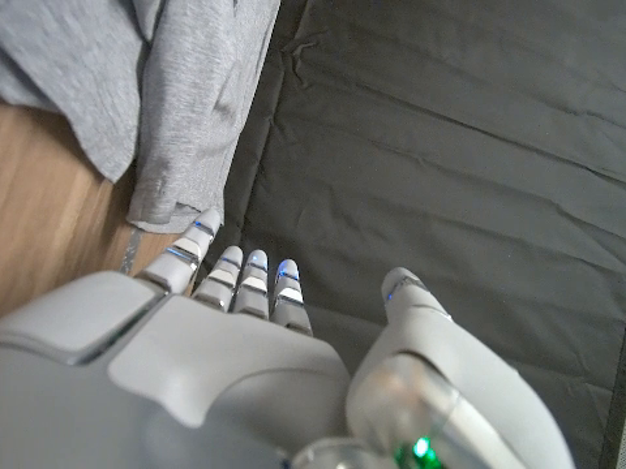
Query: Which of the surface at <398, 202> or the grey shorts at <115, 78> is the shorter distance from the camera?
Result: The grey shorts at <115, 78>
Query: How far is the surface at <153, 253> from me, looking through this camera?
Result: 27.4 cm
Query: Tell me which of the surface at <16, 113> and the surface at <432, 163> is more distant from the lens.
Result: The surface at <432, 163>
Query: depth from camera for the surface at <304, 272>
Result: 49.4 cm
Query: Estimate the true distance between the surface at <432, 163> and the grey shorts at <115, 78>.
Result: 52.2 cm
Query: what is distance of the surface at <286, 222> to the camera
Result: 49.8 cm
